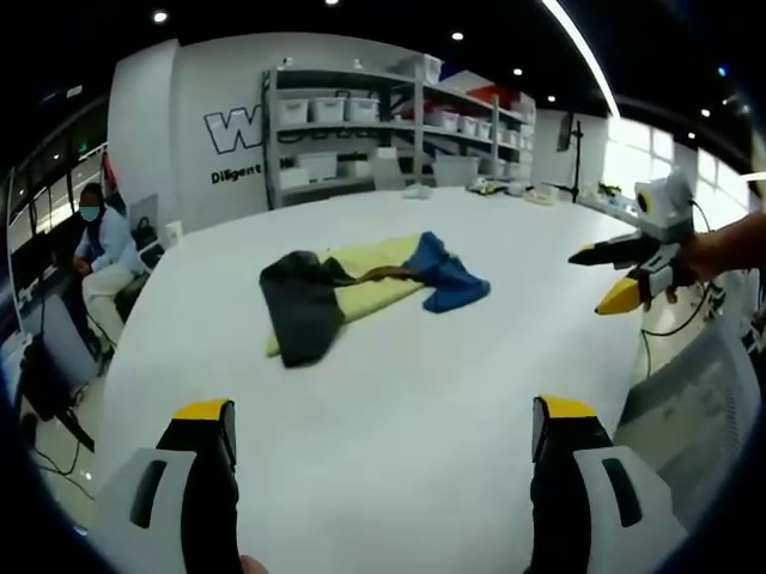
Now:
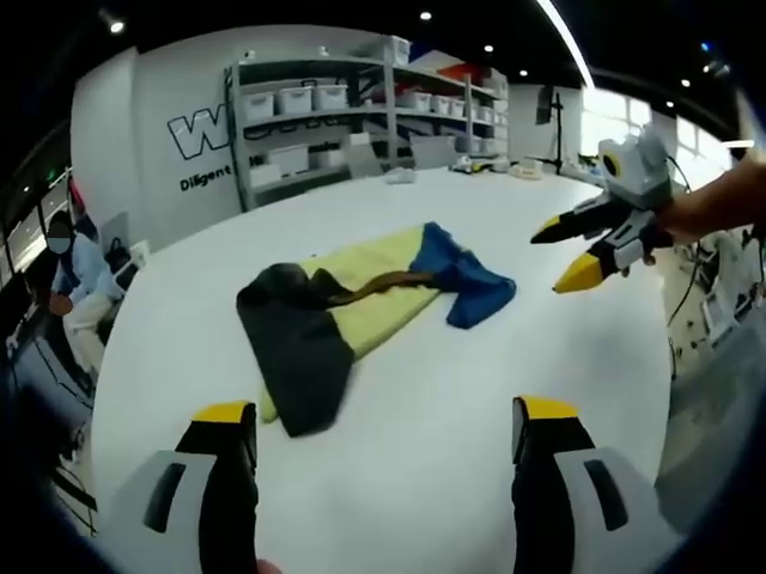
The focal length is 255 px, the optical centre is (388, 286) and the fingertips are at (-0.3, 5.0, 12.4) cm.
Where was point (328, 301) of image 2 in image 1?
[333, 282]
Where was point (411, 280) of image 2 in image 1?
[401, 273]
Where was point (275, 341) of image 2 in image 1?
[287, 303]
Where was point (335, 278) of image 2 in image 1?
[342, 266]
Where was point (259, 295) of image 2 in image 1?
[278, 275]
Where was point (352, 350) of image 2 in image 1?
[343, 315]
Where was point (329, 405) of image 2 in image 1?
[320, 348]
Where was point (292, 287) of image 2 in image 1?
[307, 267]
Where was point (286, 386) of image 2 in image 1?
[290, 332]
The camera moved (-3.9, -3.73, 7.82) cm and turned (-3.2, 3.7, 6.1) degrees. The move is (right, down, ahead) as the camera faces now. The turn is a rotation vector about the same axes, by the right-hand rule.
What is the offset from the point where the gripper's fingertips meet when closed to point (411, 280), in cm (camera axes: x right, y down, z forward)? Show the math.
Match in image 1: (401, 273)
Lens distortion: small
With the camera's turn undone = (401, 273) rotated by (3.2, -3.7, -6.1) degrees = (382, 258)
Disparity in x = 382 − 411 = -29 px
Pixels from centre = 382 − 388 = -6 px
Depth = (focal length × move right − pixels from centre × move ahead) / disparity = (255 × (-3.9) − (-6) × 7.82) / (-29) = (-994.5 − (-46.92)) / (-29) = -947.58 / (-29) = 32.7 cm
Right of the camera = (x − centre x) × depth / focal length = (411 − 388) × 32.7 / 255 = 2.9 cm
Down from the camera = (y − centre y) × depth / focal length = (280 − 286) × 32.7 / 255 = -0.8 cm
Offset = (right, down, depth) − fingertips = (2.9, -0.8, 32.7) − (-0.3, 5.0, 12.4) = (3.2, -5.8, 20.3) cm
If I closed now, would that point be between the fingertips? no
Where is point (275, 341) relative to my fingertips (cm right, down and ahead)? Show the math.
Match in image 1: (287, 303)
Lens distortion: too large to triangulate
Depth ≈ 25.5 cm
Right of the camera ≈ -12.3 cm
Down from the camera ≈ 6.0 cm
Offset = (right, down, depth) − fingertips = (-12.3, 6.0, 25.5) − (-0.3, 5.0, 12.4) = (-12.0, 1.0, 13.1) cm
If I closed now, would that point be between the fingertips? no
